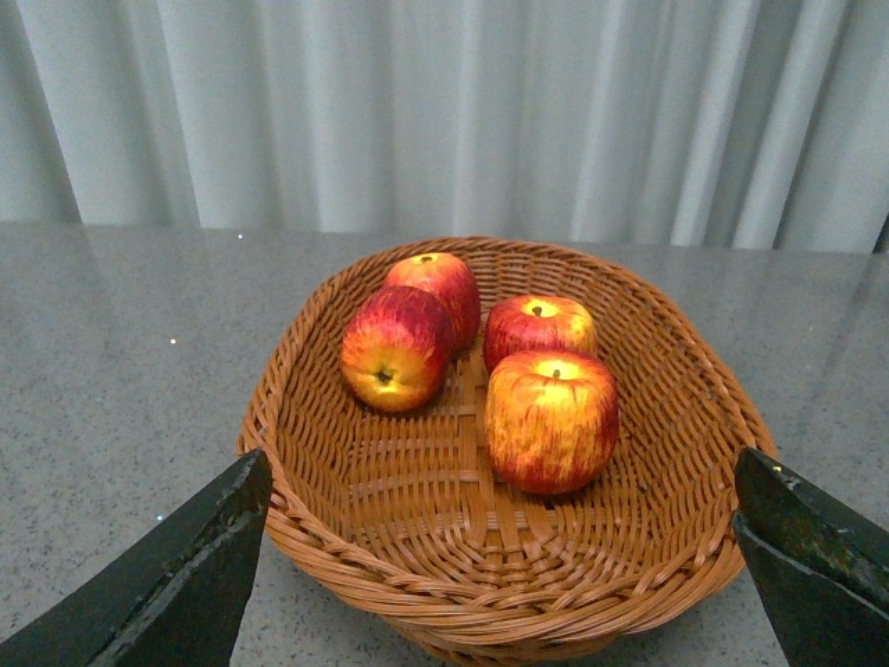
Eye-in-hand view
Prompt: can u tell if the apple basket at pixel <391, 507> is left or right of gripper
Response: Left

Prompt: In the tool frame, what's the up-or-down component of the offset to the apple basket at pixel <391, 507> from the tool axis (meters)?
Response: Down: 0.140 metres

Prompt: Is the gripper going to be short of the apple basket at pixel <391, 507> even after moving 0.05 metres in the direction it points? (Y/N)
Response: Y

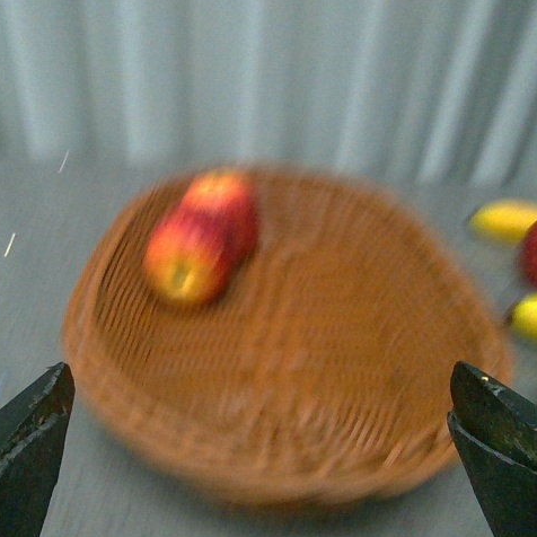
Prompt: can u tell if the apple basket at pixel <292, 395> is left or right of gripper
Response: Right

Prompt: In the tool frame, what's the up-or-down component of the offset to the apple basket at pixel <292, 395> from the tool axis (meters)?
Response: Down: 0.125 metres

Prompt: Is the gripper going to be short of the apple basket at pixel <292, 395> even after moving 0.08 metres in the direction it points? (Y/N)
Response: Y

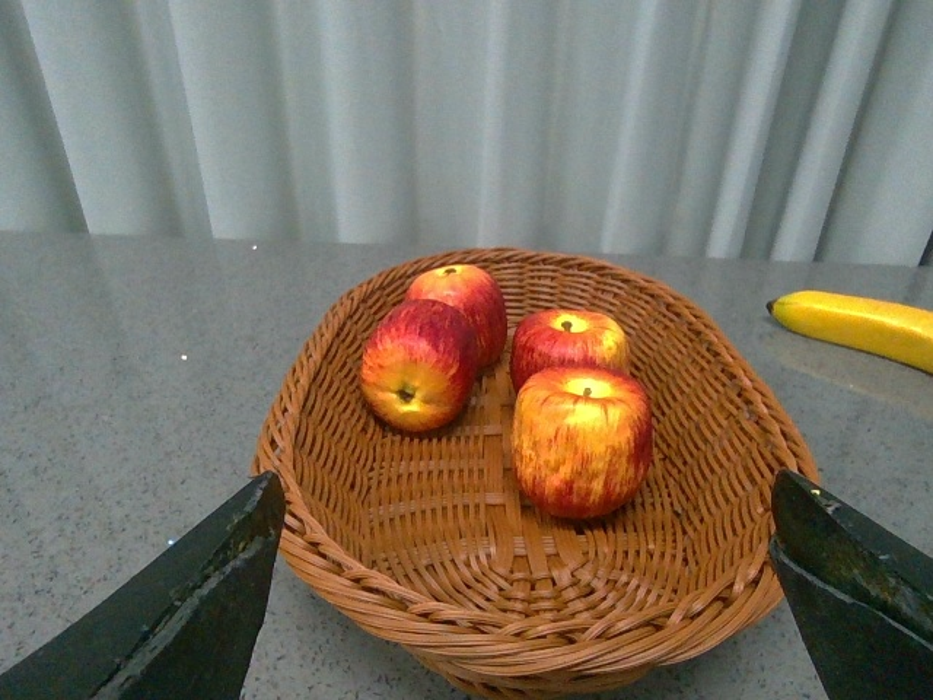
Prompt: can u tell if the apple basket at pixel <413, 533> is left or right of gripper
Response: Left

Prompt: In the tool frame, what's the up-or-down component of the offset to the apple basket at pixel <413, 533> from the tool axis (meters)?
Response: Down: 0.141 metres

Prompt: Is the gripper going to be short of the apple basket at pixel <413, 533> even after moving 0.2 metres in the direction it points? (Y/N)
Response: N

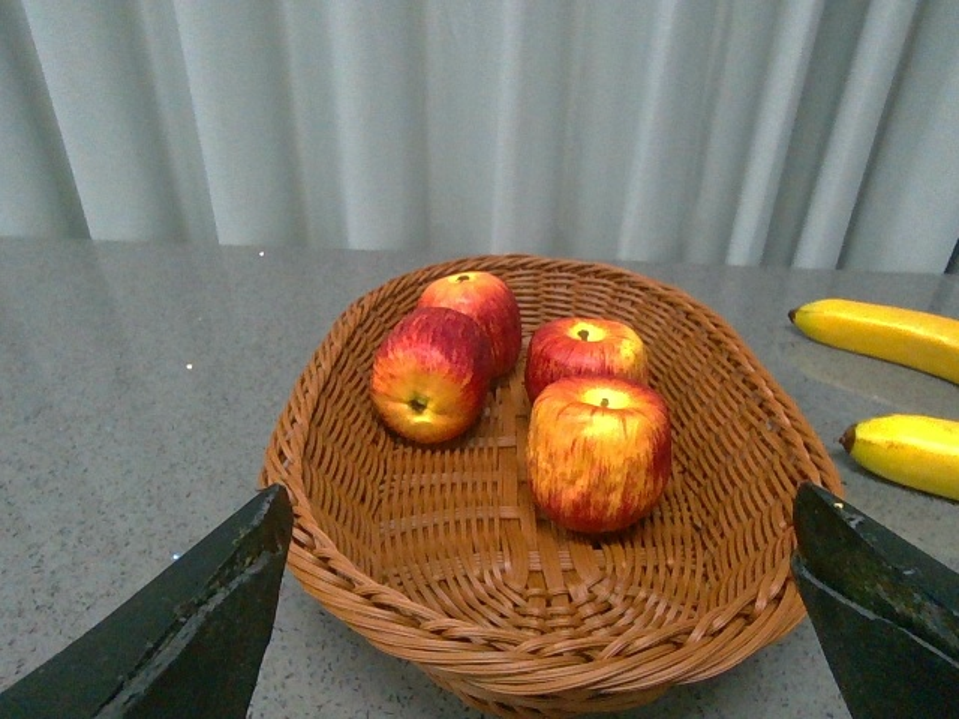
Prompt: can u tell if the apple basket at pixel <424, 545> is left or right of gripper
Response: Left

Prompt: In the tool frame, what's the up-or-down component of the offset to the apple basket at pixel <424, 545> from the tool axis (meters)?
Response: Down: 0.140 metres

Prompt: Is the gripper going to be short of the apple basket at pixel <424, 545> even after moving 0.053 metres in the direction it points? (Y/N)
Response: Y

